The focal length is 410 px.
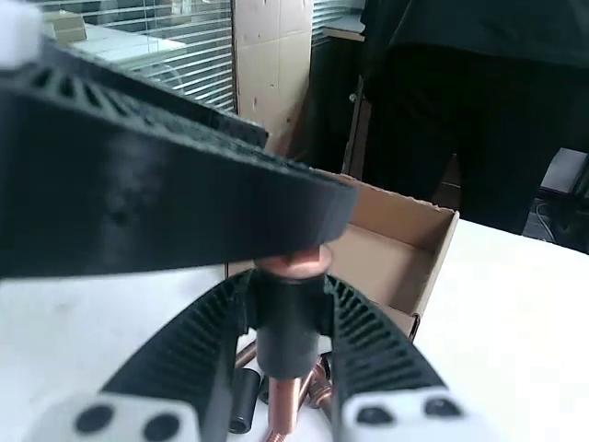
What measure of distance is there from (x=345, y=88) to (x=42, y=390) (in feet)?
5.468

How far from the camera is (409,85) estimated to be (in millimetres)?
788

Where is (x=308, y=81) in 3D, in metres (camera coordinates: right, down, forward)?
(0.020, -0.477, 1.417)

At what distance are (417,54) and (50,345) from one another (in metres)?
0.712

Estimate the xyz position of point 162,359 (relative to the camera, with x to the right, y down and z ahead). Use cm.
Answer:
(-3.1, 3.0, 9.1)

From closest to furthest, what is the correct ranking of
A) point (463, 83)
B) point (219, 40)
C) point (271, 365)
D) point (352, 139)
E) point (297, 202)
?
point (297, 202)
point (271, 365)
point (463, 83)
point (219, 40)
point (352, 139)

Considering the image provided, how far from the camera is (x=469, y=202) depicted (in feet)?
2.986

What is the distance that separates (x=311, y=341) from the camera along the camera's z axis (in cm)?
12.8

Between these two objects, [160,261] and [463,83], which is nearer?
[160,261]

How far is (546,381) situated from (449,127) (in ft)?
2.024

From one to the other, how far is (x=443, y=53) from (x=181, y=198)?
0.772 m

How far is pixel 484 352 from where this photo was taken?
1.034ft

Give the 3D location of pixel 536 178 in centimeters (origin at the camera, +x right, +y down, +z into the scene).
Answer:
(46.5, -8.5, 82.9)

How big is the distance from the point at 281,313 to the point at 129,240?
0.214ft

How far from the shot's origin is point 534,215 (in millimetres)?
1679

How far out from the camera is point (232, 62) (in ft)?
3.515

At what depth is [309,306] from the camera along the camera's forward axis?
119mm

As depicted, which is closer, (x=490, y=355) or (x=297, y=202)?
(x=297, y=202)

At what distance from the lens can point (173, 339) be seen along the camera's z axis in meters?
0.098

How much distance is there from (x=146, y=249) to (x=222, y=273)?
305 mm

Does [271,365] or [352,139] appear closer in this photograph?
[271,365]

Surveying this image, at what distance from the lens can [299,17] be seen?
123.7cm

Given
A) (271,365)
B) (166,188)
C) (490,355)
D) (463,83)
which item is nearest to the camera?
(166,188)
